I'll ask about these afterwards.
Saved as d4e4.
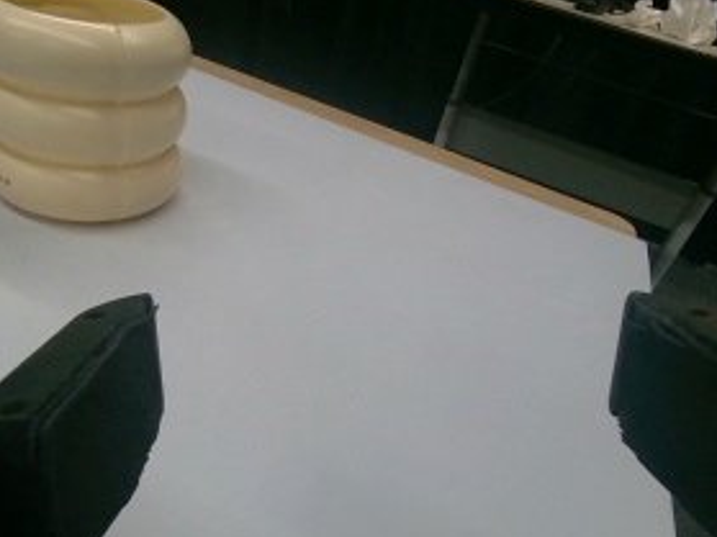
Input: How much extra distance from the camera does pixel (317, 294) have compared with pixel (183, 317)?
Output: approximately 4.0 cm
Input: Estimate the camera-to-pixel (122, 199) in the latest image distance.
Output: approximately 28.3 cm
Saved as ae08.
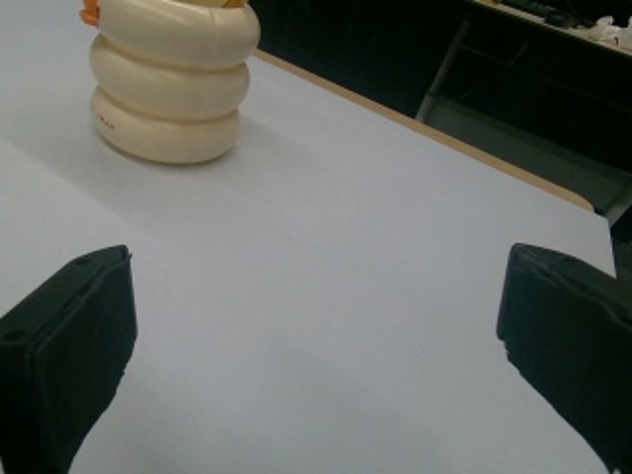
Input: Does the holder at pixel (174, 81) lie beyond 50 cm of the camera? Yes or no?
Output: no
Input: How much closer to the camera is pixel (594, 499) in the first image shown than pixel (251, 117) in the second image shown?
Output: 16.3 cm
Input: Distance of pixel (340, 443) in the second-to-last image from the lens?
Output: approximately 21.1 cm
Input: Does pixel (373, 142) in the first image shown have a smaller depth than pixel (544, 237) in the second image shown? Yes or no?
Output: no
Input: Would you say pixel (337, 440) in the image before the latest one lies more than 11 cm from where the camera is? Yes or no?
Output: yes
